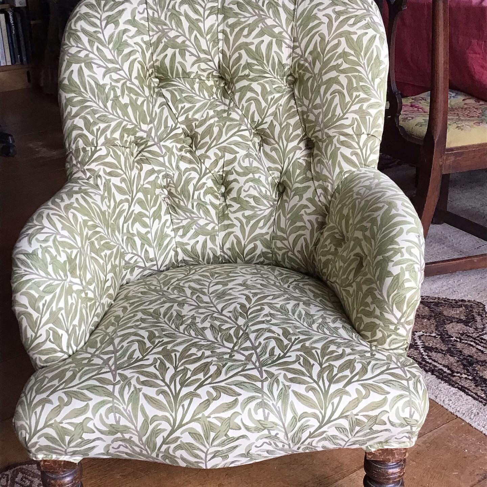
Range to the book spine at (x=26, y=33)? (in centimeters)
370.5 centimeters.
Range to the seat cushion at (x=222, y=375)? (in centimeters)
122.0 centimeters.
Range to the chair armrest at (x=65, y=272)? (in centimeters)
127.5 centimeters.
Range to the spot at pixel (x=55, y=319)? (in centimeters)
124.8 centimeters.
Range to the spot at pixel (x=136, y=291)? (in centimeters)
140.2 centimeters.
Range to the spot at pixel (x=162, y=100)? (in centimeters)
148.6 centimeters.
